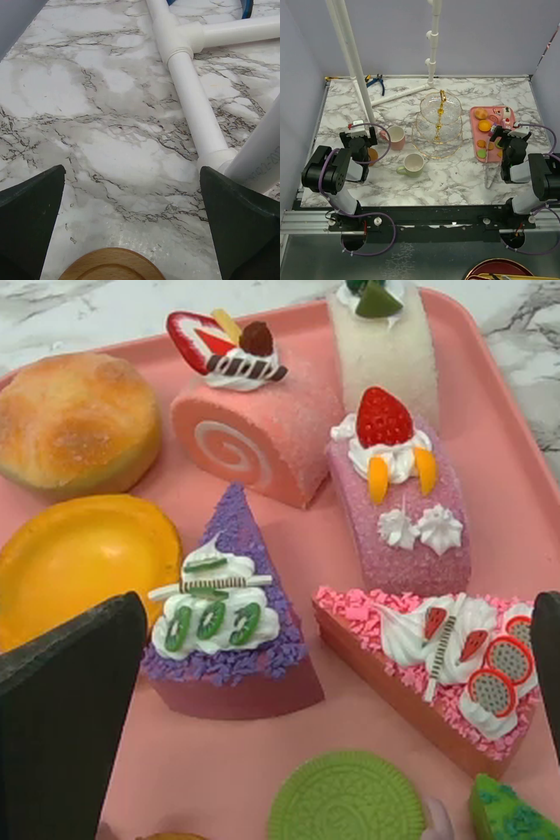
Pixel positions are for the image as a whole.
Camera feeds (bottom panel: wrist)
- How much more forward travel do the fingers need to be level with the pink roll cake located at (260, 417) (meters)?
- Approximately 0.089 meters.
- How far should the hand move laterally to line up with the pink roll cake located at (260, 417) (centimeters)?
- 2.6 centimeters left.
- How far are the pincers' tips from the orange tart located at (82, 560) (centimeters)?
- Approximately 11.1 centimeters.
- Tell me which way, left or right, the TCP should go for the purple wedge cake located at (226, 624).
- Left.
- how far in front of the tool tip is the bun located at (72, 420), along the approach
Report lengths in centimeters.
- Approximately 10.1 centimeters.
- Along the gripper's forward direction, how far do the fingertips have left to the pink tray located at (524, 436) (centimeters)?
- Approximately 10.4 centimeters.
